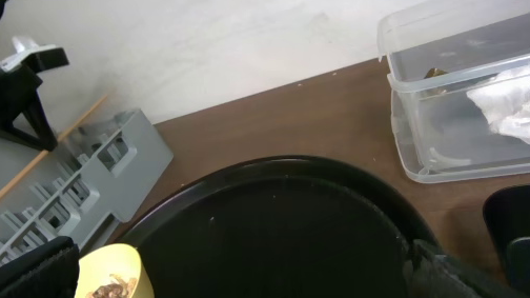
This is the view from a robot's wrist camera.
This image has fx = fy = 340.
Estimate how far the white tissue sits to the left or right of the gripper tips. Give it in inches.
9 inches right
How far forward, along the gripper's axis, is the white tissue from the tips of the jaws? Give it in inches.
7 inches
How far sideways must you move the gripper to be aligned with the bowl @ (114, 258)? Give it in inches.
5 inches left
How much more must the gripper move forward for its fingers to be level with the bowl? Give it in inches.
7 inches
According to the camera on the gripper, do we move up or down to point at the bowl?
down
